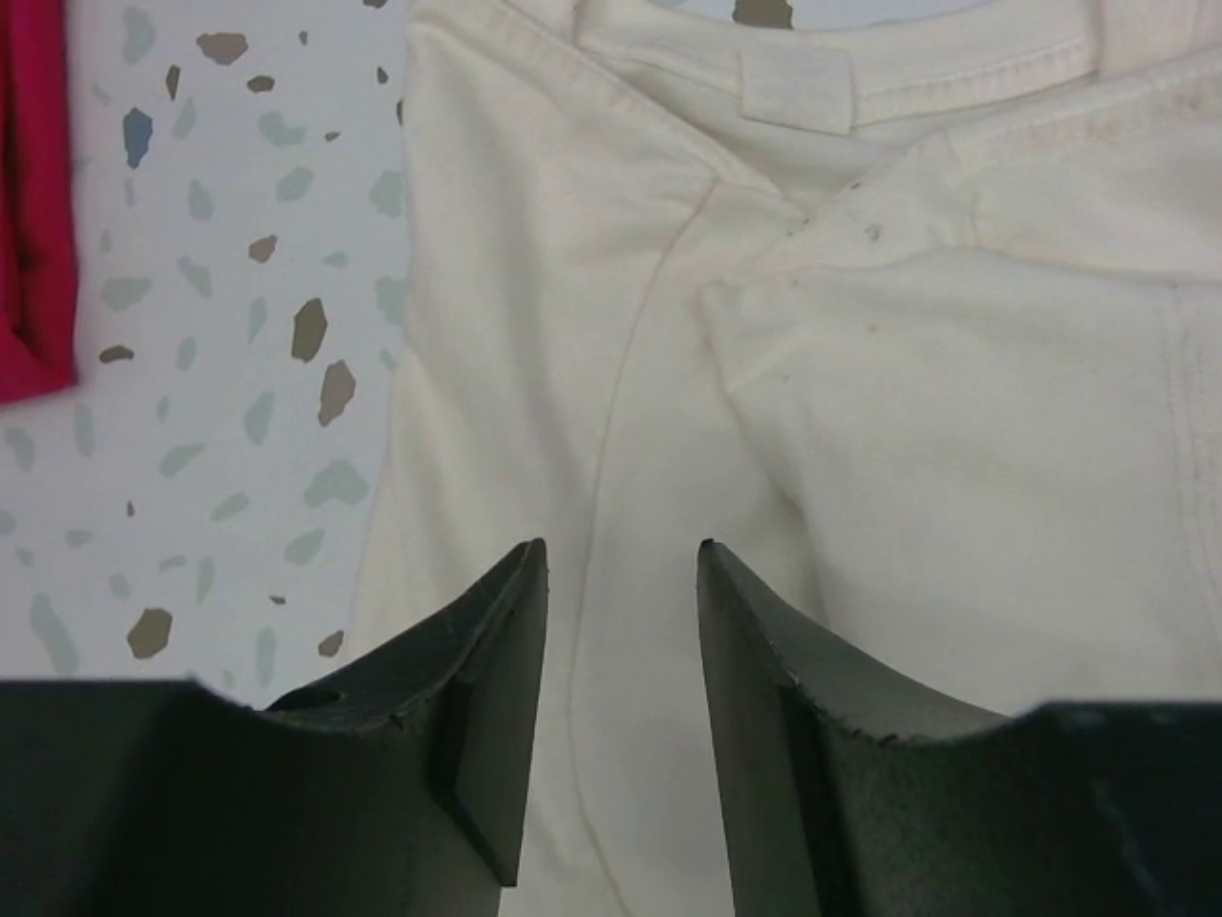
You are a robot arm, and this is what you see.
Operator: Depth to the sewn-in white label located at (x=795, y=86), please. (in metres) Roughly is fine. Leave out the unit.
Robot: 0.21
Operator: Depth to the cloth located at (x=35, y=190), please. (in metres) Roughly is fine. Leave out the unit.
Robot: 0.25
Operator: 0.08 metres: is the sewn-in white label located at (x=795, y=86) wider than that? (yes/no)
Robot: no
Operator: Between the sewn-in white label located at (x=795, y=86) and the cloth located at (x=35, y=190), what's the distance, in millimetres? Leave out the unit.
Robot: 254
